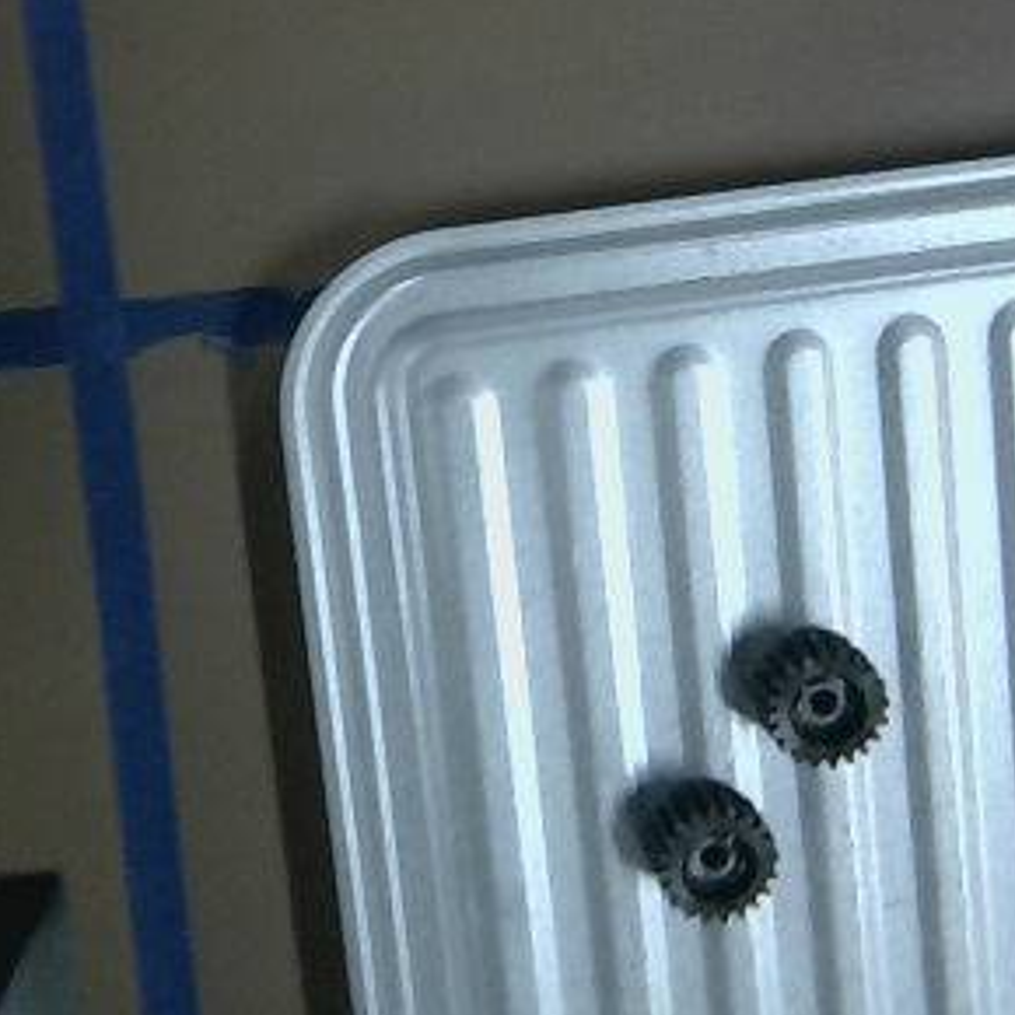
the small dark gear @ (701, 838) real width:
2.2 cm
